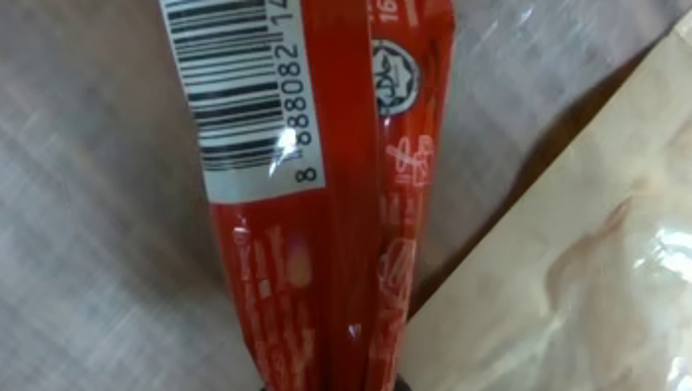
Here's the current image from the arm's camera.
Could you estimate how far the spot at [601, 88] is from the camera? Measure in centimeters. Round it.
8 centimeters
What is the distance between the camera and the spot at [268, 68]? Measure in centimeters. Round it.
7 centimeters
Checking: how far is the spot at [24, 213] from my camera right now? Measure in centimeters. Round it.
8 centimeters
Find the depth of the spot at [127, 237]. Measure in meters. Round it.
0.09 meters
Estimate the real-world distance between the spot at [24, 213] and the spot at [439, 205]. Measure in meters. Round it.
0.06 meters
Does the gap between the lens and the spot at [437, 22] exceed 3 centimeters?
yes
